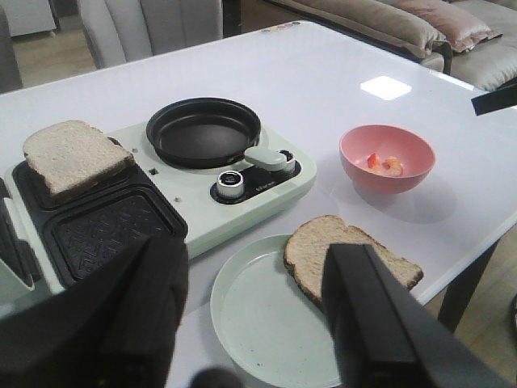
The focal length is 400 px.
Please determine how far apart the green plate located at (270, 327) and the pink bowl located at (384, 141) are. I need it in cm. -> About 36.3 cm
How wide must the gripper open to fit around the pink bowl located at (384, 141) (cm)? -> About 12.8 cm
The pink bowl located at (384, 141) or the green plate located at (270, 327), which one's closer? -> The green plate
